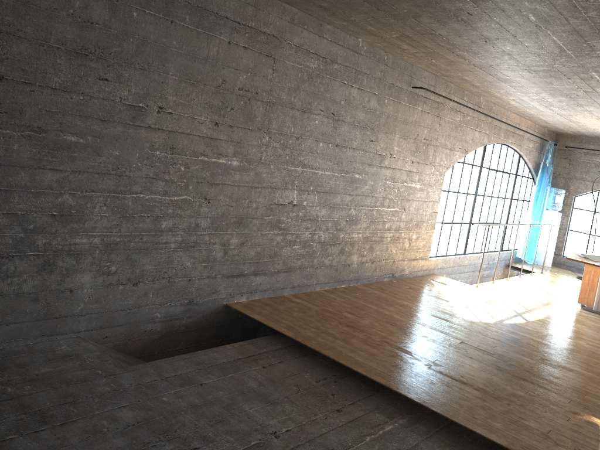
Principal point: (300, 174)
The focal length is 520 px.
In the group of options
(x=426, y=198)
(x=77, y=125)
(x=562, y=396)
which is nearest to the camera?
(x=77, y=125)

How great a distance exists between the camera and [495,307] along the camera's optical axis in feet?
18.9

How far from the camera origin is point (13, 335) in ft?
10.0

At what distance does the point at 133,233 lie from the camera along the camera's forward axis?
3.54 metres

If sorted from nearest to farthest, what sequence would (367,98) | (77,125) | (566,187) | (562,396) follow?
(77,125)
(562,396)
(367,98)
(566,187)

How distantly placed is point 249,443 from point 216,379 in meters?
0.64

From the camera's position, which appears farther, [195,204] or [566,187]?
[566,187]

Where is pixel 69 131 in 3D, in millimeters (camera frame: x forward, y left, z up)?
(3105, 1384, 259)

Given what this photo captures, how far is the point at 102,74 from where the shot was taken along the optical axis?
3.20 meters

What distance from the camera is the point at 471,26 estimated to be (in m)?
3.95

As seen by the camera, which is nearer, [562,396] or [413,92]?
[562,396]

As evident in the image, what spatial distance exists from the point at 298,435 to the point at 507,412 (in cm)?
138

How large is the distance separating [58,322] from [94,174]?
37.5 inches

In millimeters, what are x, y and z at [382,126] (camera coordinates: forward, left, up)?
(5569, -893, 522)

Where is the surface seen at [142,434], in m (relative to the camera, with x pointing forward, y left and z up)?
(2.43, 0.74, -1.22)

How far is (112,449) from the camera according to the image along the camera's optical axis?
7.47 ft

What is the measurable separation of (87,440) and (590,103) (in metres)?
6.30

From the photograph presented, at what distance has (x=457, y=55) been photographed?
5.01 m

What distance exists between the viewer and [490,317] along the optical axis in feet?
17.5

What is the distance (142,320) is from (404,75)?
371 cm

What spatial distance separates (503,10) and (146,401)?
10.7ft

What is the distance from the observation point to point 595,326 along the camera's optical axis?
18.7 feet

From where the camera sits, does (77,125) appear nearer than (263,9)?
Yes
